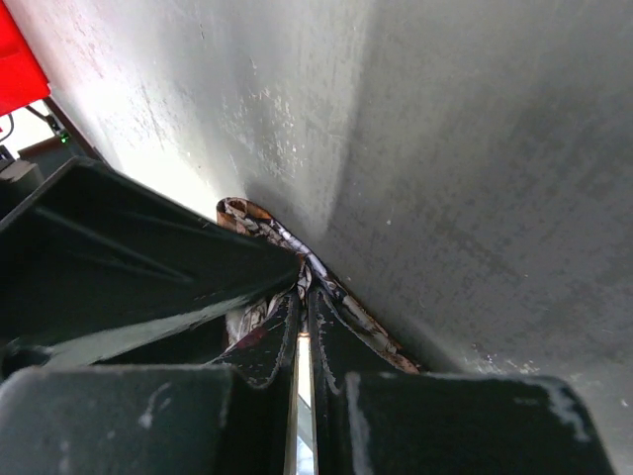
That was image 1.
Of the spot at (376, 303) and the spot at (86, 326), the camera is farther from the spot at (376, 303).
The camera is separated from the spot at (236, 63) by 10.9 cm.
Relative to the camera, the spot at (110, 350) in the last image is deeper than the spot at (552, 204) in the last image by 4.5 cm.
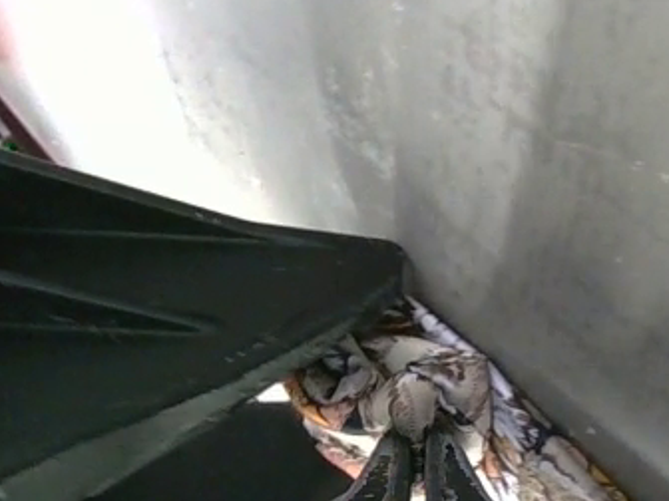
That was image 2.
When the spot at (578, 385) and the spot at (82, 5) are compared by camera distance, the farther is the spot at (82, 5).
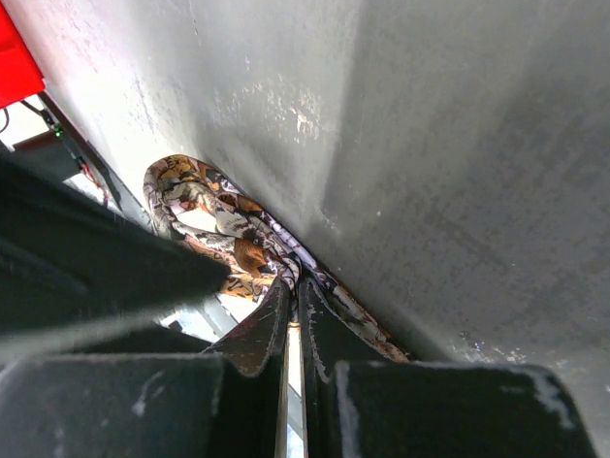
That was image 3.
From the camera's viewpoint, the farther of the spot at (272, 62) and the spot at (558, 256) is the spot at (272, 62).
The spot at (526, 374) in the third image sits 3.4 cm from the camera.
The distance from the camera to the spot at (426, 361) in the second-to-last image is 13.6 cm.
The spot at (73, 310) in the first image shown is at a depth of 10.2 cm.
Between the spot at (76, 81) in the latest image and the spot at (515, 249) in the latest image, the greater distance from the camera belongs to the spot at (76, 81) in the latest image.
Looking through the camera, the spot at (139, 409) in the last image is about 3.1 cm away.
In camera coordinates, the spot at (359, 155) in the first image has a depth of 9.0 cm.
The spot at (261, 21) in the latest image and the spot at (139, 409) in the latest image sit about 8.8 cm from each other.
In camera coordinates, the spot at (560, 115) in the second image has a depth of 8.9 cm.
